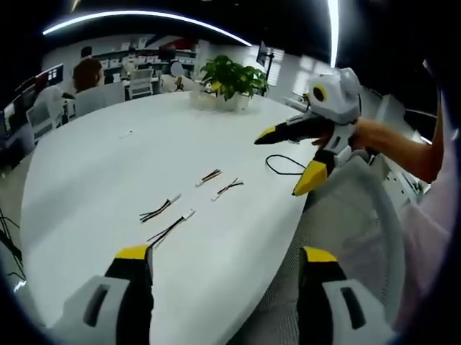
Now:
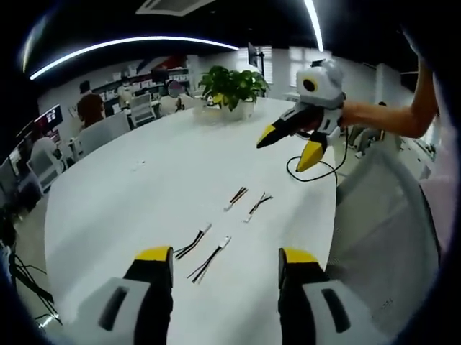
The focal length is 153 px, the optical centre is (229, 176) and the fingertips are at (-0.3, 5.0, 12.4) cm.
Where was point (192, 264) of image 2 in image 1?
[153, 229]
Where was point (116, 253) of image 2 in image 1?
[87, 212]
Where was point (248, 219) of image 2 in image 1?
[215, 198]
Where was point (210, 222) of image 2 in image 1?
[180, 193]
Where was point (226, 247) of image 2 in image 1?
[189, 219]
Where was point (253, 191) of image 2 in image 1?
[226, 175]
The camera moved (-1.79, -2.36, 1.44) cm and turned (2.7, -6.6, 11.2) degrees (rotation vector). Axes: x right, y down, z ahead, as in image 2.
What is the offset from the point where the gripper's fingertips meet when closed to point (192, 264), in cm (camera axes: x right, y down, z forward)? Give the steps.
Same point in image 1: (153, 229)
Lens distortion: too large to triangulate
Depth ≈ 21.0 cm
Right of the camera ≈ -5.9 cm
Down from the camera ≈ 14.0 cm
Offset = (right, down, depth) - fingertips = (-5.9, 14.0, 21.0) - (-0.3, 5.0, 12.4) = (-5.6, 9.0, 8.6) cm
Between the fingers? no
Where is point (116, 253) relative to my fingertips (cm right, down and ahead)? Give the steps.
Same point in image 1: (87, 212)
Lens distortion: too large to triangulate
Depth ≈ 20.7 cm
Right of the camera ≈ -22.1 cm
Down from the camera ≈ 15.0 cm
Offset = (right, down, depth) - fingertips = (-22.1, 15.0, 20.7) - (-0.3, 5.0, 12.4) = (-21.8, 10.0, 8.3) cm
Between the fingers? no
